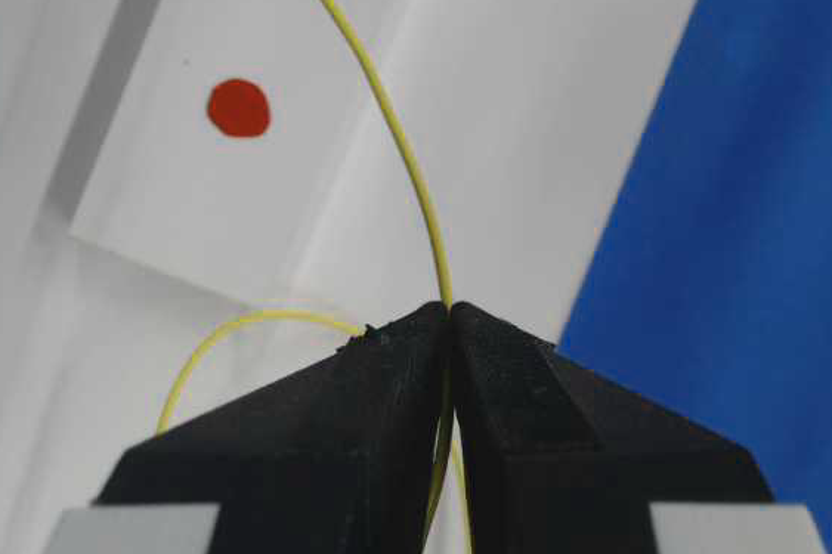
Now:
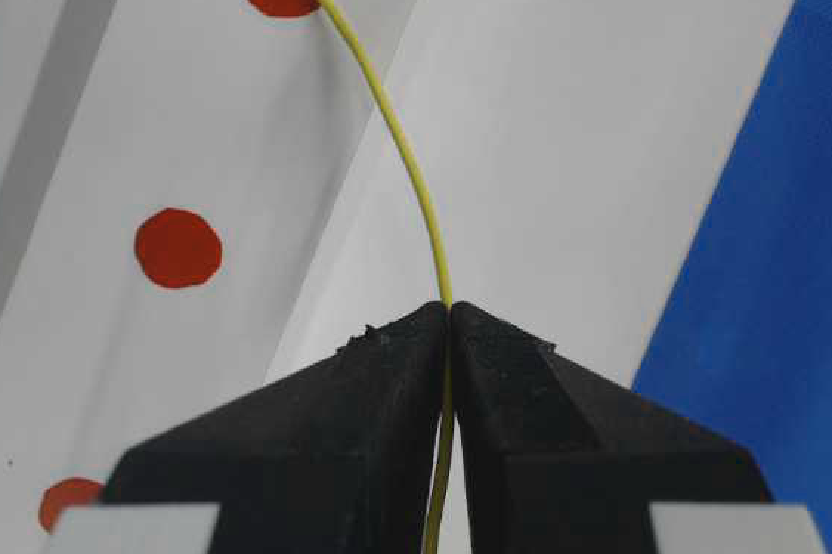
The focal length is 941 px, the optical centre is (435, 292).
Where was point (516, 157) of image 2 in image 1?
out of view
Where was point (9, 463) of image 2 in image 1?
[184, 62]
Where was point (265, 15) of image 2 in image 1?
out of view
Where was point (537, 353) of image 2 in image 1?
on the gripper
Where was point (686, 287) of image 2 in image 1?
out of view
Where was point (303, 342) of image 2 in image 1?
[409, 1]
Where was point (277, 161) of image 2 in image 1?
out of view
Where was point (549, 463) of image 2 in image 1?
on the gripper
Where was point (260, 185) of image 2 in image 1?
out of view
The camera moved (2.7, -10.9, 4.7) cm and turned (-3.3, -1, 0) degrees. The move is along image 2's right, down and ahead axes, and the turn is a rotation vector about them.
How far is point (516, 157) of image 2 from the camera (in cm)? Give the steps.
Match in image 1: out of view, so can't triangulate
Depth ≈ 21.4 cm
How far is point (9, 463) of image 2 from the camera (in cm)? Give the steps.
Match in image 1: (184, 62)
Lens distortion: small
Without the rotation = (184, 62) rotated by (3.3, 1, 0) degrees = (198, 5)
Parallax in y = 5 − 463 = -458 px
Pixels from centre = 5 − 292 = -287 px
Depth = (focal length × move down − pixels from centre × move ahead) ÷ parallax = (941 × (-10.9) − (-287) × 4.7) ÷ (-458) = (-10256.9 − (-1348.9)) ÷ (-458) = -8908 ÷ (-458) = 19.4 cm
